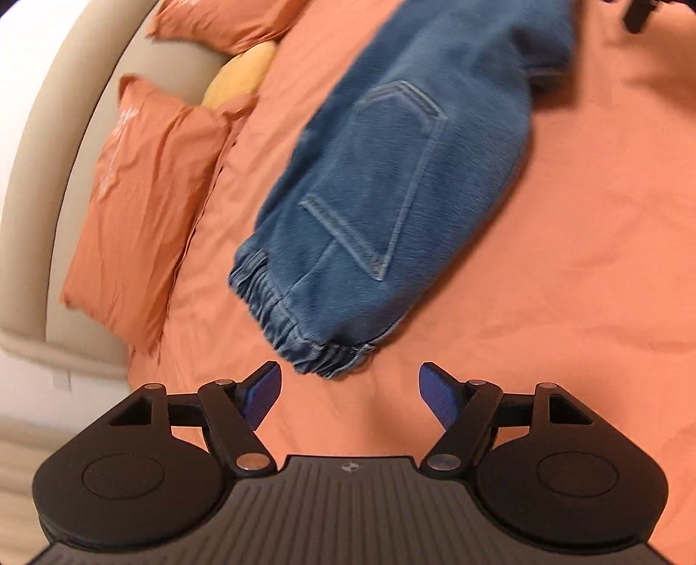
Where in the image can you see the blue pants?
(391, 173)

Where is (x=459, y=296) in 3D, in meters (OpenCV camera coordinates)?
(0.072, 0.005, 0.204)

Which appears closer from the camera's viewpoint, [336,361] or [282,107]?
[336,361]

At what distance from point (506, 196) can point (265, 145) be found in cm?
41.0

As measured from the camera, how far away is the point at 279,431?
307mm

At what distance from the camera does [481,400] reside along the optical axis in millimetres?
85

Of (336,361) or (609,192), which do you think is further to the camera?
(336,361)

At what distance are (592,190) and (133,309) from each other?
2.794ft

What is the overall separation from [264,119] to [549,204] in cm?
51.7

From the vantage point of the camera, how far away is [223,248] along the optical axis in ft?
1.67

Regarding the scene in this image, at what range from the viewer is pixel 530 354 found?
0.530ft

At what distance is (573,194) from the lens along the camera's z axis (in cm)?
15.7

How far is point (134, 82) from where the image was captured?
58.5 cm

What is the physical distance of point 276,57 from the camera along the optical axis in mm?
586

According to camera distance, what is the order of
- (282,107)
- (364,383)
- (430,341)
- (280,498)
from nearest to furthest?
1. (280,498)
2. (430,341)
3. (364,383)
4. (282,107)

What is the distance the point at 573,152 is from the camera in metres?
0.16

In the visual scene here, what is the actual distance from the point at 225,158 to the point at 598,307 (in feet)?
2.25

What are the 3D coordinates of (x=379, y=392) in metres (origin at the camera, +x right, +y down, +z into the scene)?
(0.023, 0.076, 0.232)
